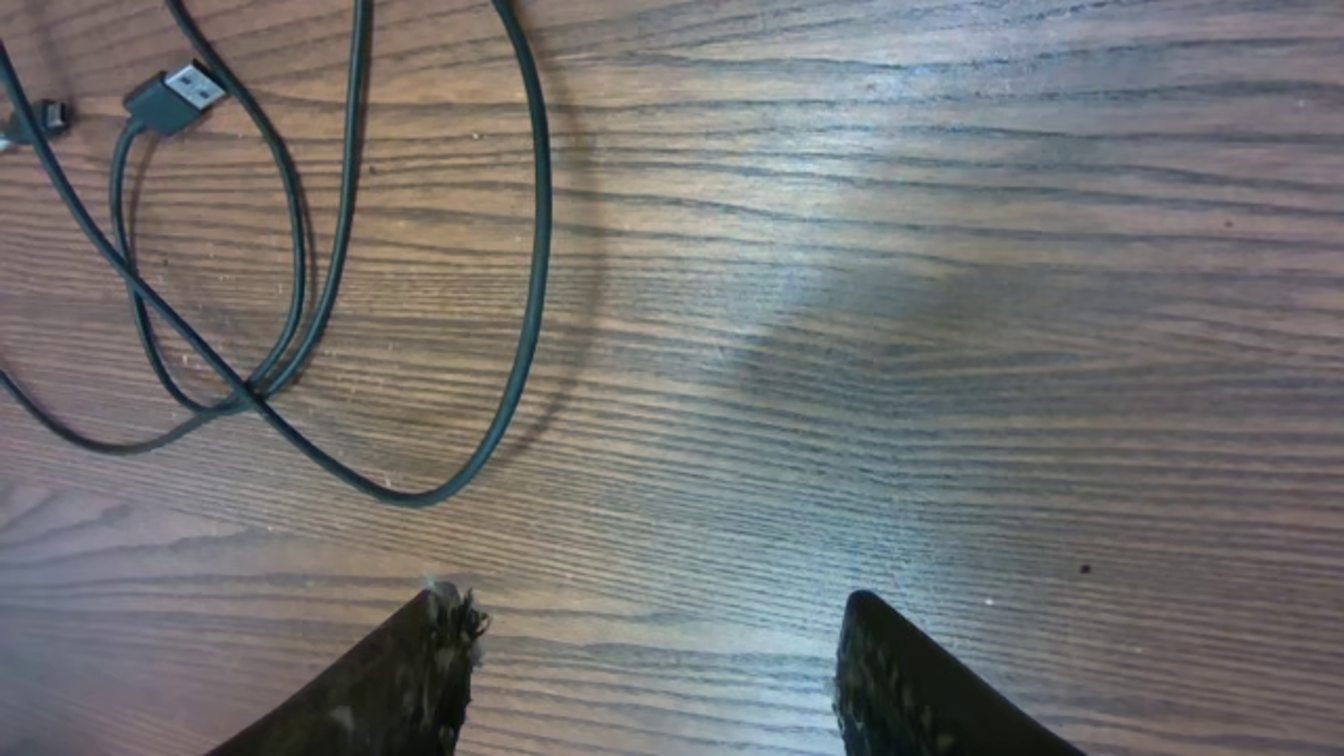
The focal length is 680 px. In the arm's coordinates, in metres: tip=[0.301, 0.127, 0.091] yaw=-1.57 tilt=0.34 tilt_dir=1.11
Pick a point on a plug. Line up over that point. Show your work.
Plug: at (171, 101)
Where the gripper would land: (779, 407)
Offset right in the image ≈ -0.198 m
Offset up in the image ≈ 0.084 m
Image right, in the arm's axes = (cos(yaw), sin(yaw)) = (cos(-1.57), sin(-1.57)) = (0.001, -1.000)
Image up, in the arm's axes = (-sin(yaw), cos(yaw)) = (1.000, 0.001)
Move = offset right × image right + offset up × image up = -0.198 × (0.001, -1.000) + 0.084 × (1.000, 0.001) = (0.084, 0.198) m
New position = tip + move = (0.301, 0.127) + (0.084, 0.198) = (0.385, 0.325) m
Distance to move = √(0.084² + 0.198²) = 0.215 m
Lined up before the move (within 0.02 m)? 0.215 ≥ 0.02, so no
